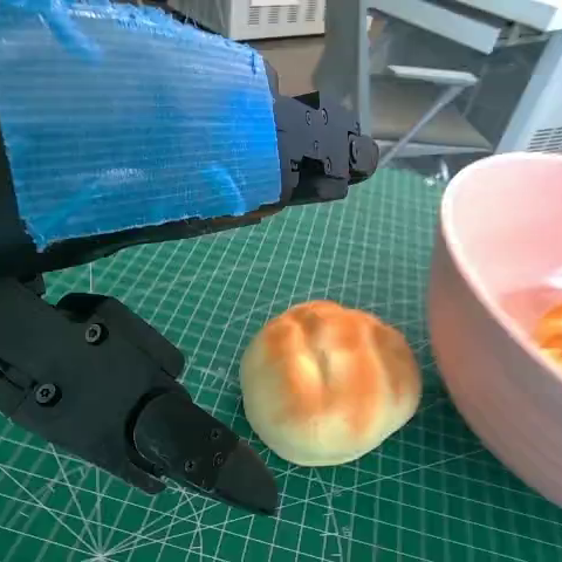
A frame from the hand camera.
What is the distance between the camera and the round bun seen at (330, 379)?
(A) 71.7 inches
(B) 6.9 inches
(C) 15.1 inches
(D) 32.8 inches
B
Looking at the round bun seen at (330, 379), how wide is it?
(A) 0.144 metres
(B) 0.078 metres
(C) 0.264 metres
B
